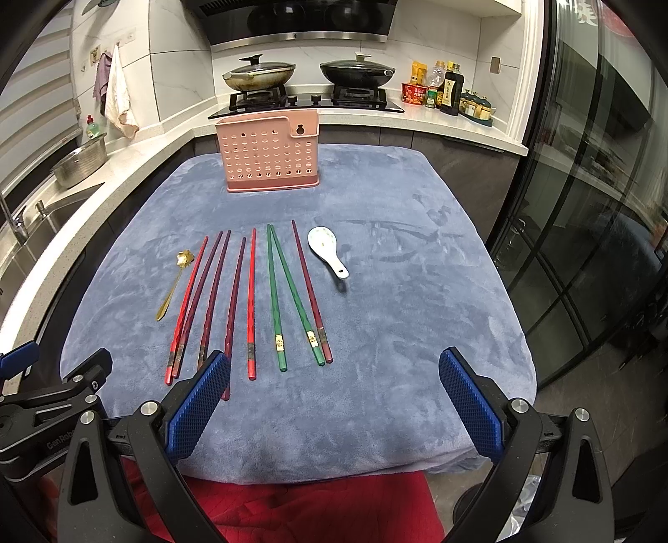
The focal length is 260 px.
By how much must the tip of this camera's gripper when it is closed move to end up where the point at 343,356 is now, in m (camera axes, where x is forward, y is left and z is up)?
(0.129, -0.007, -0.041)

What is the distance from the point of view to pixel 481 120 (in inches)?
35.49

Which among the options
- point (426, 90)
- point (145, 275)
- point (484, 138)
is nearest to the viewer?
point (145, 275)

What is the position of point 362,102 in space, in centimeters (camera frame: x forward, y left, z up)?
(86.3, -10.8, 72.2)

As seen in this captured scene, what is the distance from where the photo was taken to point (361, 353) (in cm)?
26.0

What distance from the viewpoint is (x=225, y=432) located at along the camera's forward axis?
0.20 meters

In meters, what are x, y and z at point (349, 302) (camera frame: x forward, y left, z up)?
(0.303, -0.016, -0.025)

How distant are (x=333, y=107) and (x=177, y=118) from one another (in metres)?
0.64

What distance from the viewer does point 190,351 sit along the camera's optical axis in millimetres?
255

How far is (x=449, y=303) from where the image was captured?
0.30m

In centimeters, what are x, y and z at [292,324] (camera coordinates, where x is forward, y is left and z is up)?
(28.2, 4.8, -4.8)

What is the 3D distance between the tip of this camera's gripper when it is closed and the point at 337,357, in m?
0.14

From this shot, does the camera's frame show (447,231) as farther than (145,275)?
Yes

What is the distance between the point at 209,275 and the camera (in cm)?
32.7

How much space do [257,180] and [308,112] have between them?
0.16 meters

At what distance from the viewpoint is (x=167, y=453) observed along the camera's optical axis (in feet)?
0.17

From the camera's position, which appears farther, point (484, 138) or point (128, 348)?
point (484, 138)

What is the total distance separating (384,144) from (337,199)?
533 mm

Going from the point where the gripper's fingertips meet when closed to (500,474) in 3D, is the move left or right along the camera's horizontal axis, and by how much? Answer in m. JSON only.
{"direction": "right", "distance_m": 0.039}

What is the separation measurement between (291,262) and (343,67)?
907mm

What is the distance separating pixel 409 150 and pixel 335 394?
665mm

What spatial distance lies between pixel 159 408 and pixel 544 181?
125.6 cm

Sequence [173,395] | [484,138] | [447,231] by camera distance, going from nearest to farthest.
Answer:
[173,395]
[447,231]
[484,138]

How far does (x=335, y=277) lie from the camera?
0.33 metres

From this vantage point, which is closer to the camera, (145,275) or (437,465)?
(437,465)

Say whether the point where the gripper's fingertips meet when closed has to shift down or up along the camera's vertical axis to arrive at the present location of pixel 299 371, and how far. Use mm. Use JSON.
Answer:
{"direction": "down", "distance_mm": 54}

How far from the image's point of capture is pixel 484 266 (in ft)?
1.14
